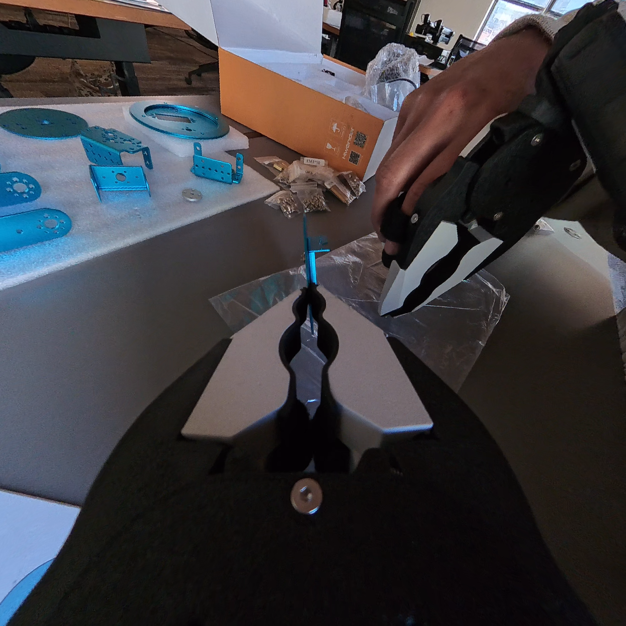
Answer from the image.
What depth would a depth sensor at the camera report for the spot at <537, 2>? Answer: 152.1 in, roughly.
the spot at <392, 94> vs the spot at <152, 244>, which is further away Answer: The spot at <392, 94> is deeper.
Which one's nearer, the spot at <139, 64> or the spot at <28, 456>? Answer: The spot at <28, 456> is nearer.
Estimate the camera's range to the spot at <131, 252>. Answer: It's 8.8 in away.
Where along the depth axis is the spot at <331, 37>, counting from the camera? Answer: 85.9 in, roughly.
